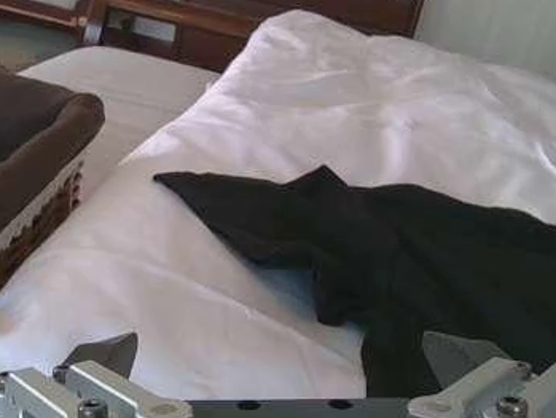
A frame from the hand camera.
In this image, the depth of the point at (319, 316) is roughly 0.36 m.
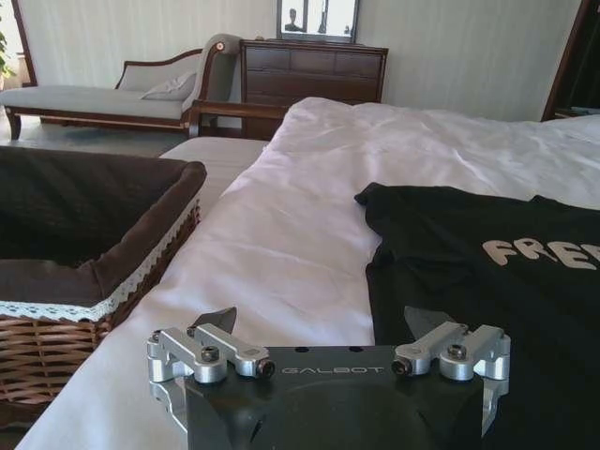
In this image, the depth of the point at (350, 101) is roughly 2.84 m.
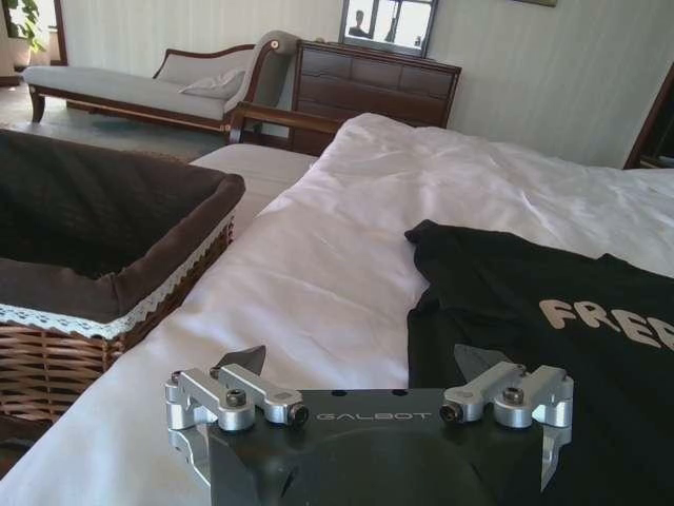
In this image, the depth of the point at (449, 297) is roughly 0.40 m.
